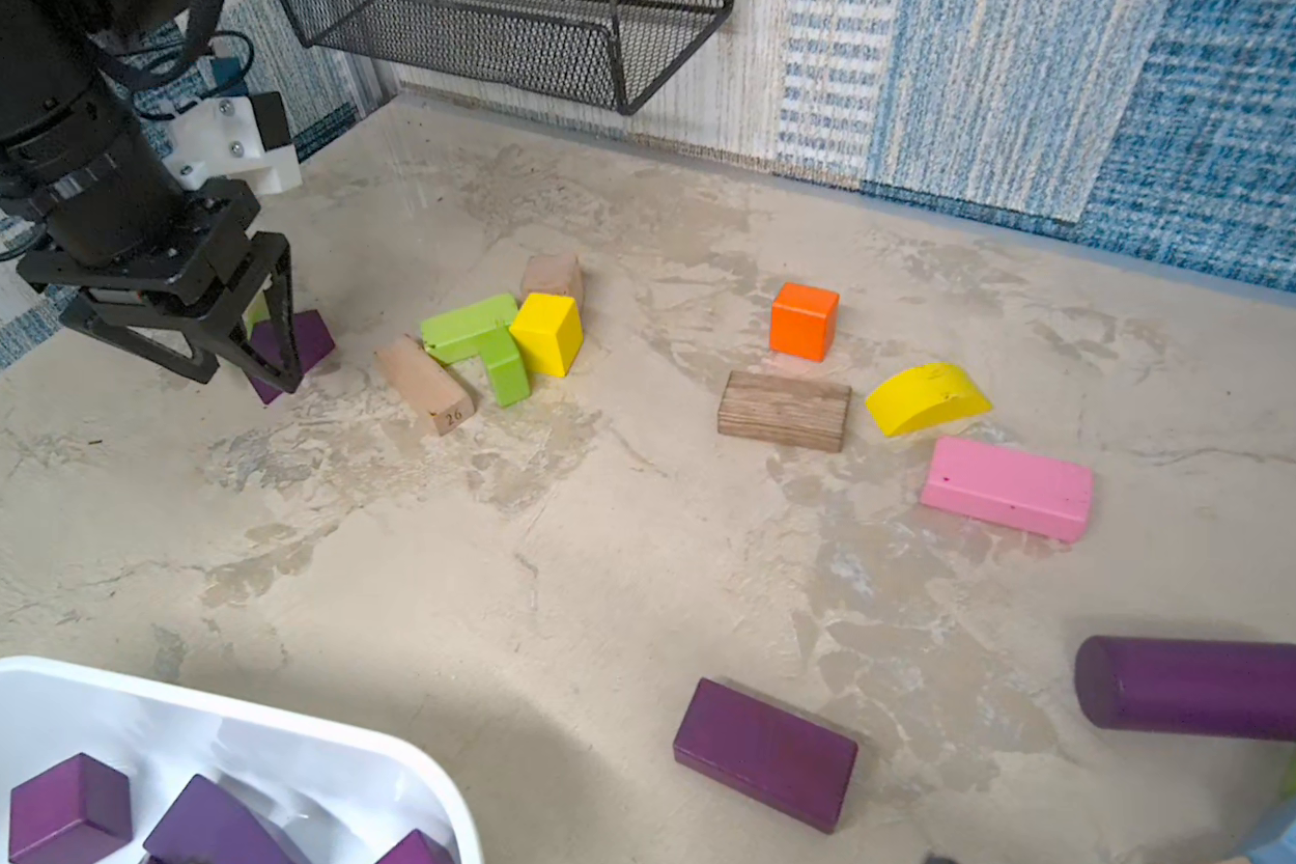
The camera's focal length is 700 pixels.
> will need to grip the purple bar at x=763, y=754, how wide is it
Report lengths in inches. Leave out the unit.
1.3
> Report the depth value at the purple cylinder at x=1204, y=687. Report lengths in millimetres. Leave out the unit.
227
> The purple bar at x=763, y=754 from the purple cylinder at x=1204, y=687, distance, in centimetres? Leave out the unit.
14.1
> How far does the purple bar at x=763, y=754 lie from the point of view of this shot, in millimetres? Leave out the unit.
251
